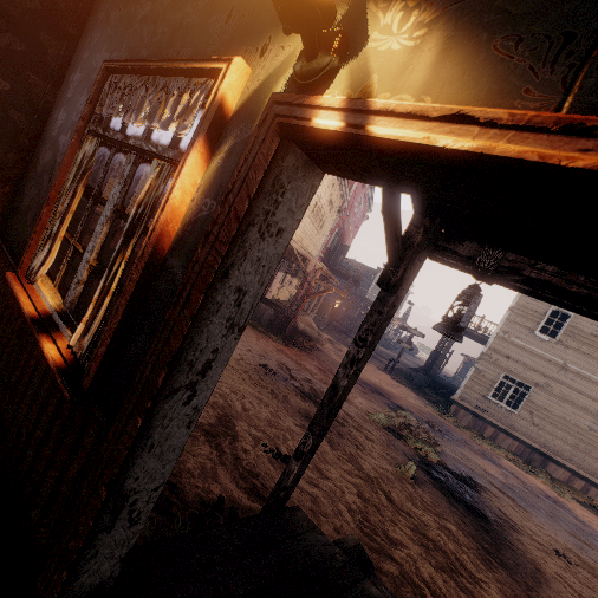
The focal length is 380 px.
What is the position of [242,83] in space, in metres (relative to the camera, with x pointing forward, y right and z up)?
(1.65, -0.24, 0.90)

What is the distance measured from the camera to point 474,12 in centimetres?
110

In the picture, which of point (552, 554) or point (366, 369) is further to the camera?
point (366, 369)

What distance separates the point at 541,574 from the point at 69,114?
32.8 feet

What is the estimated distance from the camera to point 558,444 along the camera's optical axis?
17726 mm

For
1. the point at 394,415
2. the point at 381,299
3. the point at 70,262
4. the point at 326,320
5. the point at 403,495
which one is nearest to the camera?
the point at 70,262

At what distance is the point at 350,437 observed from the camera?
28.7 ft

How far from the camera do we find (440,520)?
6.91 meters

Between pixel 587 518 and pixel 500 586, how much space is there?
1116 centimetres

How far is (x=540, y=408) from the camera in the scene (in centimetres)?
1833

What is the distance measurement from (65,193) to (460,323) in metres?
2.90

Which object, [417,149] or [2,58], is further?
[2,58]

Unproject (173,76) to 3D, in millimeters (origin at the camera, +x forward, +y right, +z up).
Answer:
(1953, -638, 1110)

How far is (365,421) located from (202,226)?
10.4 meters

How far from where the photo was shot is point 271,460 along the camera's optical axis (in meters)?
5.87

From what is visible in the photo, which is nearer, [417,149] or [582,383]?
[417,149]

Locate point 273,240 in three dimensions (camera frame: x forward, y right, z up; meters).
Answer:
(1.52, -0.10, 0.23)

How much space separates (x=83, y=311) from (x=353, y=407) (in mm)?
10527

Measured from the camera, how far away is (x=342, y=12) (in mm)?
1416

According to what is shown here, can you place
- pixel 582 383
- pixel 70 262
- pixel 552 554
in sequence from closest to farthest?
pixel 70 262, pixel 552 554, pixel 582 383

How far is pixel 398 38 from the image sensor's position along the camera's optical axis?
1230mm

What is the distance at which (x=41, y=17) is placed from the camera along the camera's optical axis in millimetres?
3124

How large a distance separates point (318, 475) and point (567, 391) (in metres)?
17.0
